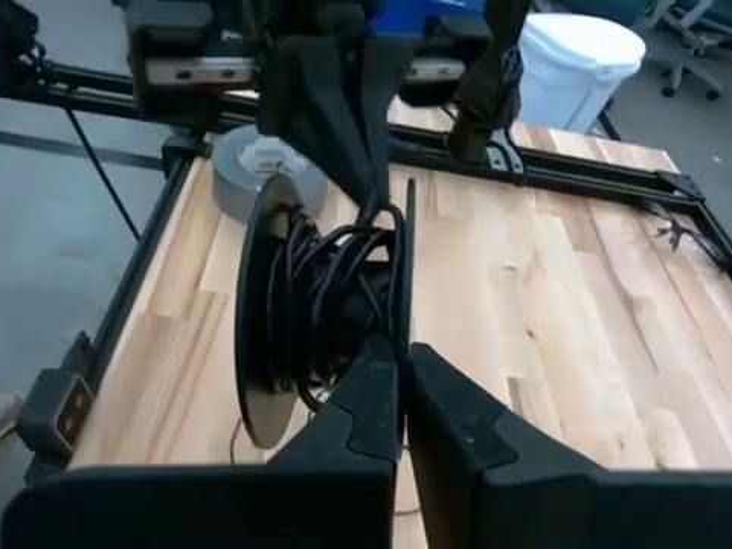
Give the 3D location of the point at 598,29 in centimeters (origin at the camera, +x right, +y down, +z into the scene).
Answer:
(82.0, -86.5, 174.9)

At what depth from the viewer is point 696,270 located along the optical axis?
662 mm

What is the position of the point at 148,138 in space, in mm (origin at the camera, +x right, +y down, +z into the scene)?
(-814, -510, 1818)

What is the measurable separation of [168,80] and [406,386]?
0.620ft

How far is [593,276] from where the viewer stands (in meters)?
0.613

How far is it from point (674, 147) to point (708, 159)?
0.181m

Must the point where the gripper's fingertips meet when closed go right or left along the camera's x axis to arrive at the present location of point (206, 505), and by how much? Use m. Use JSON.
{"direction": "left", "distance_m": 0.019}

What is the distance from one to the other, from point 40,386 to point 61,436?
0.038 metres

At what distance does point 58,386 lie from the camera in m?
0.333

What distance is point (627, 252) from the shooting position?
66.0 centimetres

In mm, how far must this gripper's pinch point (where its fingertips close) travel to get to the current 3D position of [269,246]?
44

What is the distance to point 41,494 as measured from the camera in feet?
0.111

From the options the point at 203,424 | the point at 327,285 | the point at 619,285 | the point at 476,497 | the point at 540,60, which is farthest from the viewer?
the point at 540,60

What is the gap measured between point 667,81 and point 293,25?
3778 millimetres

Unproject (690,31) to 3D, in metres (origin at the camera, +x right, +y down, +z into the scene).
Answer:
(1.994, -1.499, 3.059)

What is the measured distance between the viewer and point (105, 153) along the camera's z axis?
1.724 meters

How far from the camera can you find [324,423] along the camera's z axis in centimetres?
6.7

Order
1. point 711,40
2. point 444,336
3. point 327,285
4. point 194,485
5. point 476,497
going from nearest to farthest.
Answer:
point 194,485, point 476,497, point 327,285, point 444,336, point 711,40

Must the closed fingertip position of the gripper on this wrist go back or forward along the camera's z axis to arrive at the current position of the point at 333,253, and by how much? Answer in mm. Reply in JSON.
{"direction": "forward", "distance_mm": 22}

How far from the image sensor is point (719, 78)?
3.498m

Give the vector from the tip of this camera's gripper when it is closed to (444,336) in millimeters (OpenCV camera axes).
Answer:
(71, 44, 394)

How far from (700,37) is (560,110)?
210.4 cm

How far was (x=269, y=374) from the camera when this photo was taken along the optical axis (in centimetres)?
12.3

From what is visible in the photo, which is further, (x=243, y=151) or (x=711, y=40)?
(x=711, y=40)

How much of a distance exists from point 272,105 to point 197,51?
0.132 feet
